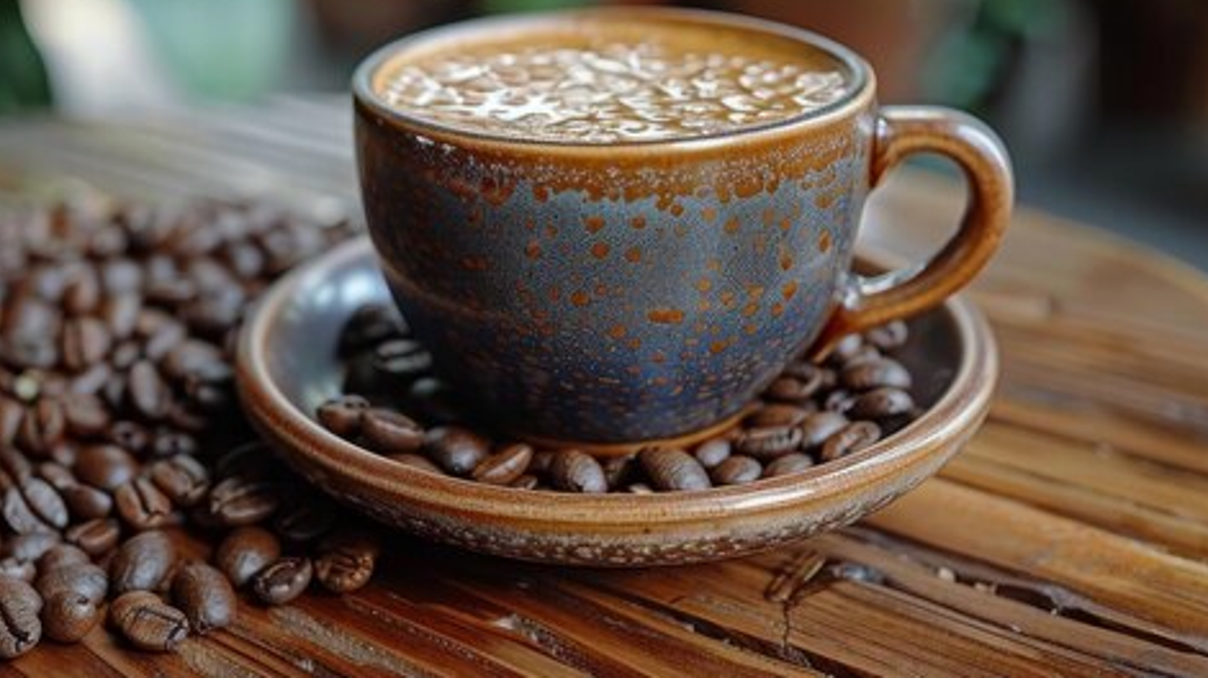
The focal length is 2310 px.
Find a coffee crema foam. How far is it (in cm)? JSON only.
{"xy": [607, 88], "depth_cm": 41.7}
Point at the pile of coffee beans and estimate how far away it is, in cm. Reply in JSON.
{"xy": [738, 455], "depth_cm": 40.2}
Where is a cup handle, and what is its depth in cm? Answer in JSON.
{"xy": [959, 245], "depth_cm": 41.6}
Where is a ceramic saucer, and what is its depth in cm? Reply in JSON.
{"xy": [566, 517], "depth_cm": 36.8}
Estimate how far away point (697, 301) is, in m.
0.39
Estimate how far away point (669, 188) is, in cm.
37.9
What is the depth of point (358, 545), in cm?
39.8
